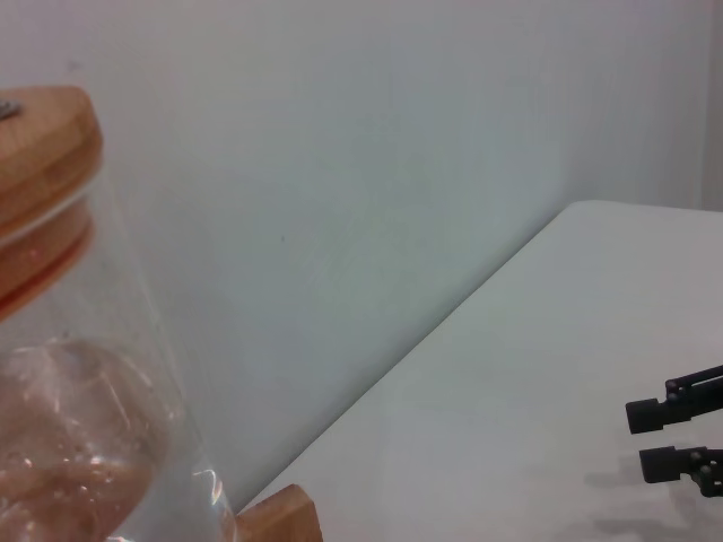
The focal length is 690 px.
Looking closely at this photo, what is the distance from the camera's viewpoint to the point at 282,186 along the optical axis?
0.460 metres

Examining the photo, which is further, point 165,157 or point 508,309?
point 508,309

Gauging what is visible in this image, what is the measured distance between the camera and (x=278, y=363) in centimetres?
48.6

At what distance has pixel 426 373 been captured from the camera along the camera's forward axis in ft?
1.842

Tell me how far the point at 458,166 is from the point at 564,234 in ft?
0.604

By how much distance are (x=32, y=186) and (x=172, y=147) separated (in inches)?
9.87

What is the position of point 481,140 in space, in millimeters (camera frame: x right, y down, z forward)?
(117, -123, 630)

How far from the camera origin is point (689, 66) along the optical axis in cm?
100.2

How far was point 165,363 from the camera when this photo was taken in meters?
0.413

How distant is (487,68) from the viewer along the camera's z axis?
2.020ft

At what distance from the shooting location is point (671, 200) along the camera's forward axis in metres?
1.049

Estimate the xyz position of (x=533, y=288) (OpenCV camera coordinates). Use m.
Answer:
(0.168, 0.013, 0.647)

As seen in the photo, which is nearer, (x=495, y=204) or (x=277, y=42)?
(x=277, y=42)

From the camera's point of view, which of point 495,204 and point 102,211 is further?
point 495,204

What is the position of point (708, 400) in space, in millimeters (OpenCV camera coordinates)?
(188, 67, 369)

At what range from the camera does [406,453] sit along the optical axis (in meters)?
0.486

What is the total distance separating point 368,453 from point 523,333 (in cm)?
18.1

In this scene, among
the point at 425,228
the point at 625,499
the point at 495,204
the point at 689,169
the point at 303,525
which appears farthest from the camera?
the point at 689,169

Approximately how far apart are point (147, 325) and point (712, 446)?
36.0cm

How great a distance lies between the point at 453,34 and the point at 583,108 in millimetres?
266

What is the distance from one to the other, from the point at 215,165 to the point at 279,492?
0.207 m

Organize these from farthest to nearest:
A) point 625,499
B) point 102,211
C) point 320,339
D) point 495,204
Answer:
point 495,204 → point 320,339 → point 625,499 → point 102,211

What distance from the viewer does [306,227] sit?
48.3 centimetres
